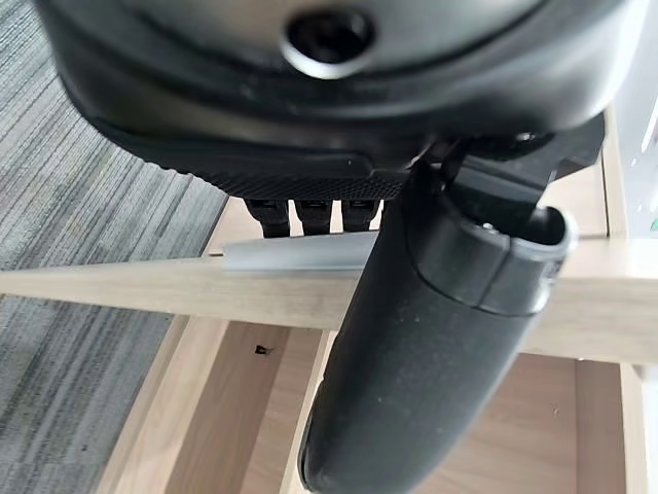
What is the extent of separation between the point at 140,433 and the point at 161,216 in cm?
44.6

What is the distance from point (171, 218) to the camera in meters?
0.716

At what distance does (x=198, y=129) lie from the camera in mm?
52

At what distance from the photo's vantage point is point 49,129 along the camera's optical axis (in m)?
0.574

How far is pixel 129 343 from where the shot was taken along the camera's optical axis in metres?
0.667

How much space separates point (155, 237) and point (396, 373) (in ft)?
2.499

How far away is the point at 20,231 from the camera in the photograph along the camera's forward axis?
1.745 feet

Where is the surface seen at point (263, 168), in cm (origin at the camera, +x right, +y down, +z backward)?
(-1.6, -1.8, -6.1)

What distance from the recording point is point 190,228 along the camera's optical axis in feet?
2.420

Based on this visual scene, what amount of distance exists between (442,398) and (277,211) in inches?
3.83

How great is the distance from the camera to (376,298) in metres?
0.061

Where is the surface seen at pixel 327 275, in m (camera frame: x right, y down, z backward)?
(-0.006, 0.006, -0.117)

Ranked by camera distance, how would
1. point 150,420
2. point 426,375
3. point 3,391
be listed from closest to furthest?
point 426,375, point 3,391, point 150,420

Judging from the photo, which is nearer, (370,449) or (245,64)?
(245,64)

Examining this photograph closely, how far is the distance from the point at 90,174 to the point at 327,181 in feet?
2.417

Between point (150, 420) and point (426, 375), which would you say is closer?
point (426, 375)

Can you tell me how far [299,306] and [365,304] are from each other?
0.065 metres

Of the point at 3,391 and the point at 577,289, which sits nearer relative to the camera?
the point at 577,289

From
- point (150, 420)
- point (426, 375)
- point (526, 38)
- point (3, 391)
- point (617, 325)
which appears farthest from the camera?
point (150, 420)

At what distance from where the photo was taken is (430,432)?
0.215 feet

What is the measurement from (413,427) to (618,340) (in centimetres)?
6.9

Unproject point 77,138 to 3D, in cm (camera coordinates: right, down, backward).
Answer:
(-51.1, -23.1, -59.9)

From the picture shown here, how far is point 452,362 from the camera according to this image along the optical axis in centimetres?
5.9
